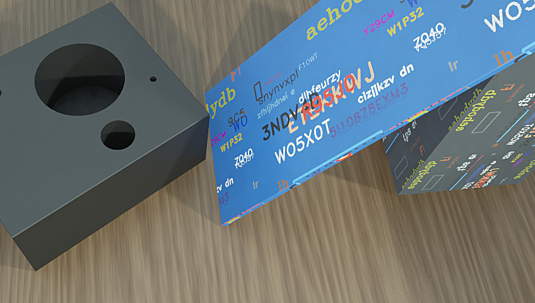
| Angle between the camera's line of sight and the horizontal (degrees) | 61 |
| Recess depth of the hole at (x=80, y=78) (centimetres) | 4.8 |
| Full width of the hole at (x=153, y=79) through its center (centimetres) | 0.4 |
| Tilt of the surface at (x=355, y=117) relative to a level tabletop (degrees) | 56 |
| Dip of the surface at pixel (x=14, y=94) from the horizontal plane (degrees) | 0 |
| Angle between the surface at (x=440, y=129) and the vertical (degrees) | 0 |
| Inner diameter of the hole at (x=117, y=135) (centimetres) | 2.0 |
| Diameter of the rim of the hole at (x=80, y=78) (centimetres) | 5.3 |
